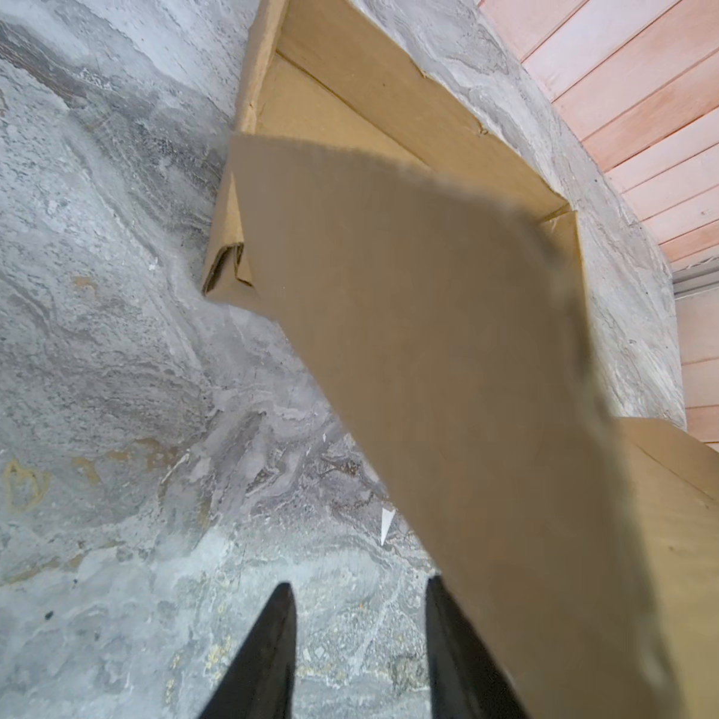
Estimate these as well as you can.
In the pointing direction, the distance still to close between the jaws and the cardboard at x=334, y=88 is 24.0 cm.
The lateral and vertical move bringing the gripper in line with the cardboard at x=334, y=88 is 1.3 cm left and 12.2 cm up.
